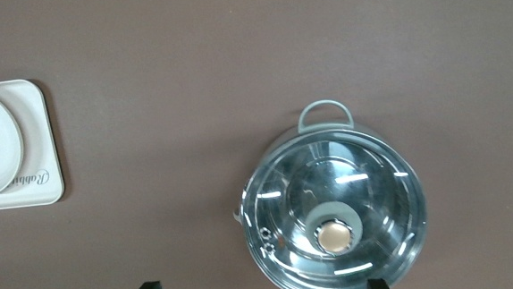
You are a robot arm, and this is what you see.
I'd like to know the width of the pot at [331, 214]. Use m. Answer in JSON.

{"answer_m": 0.249}

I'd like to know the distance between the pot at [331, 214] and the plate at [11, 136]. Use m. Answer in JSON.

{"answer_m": 0.580}

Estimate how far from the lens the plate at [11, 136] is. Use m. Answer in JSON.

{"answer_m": 0.602}

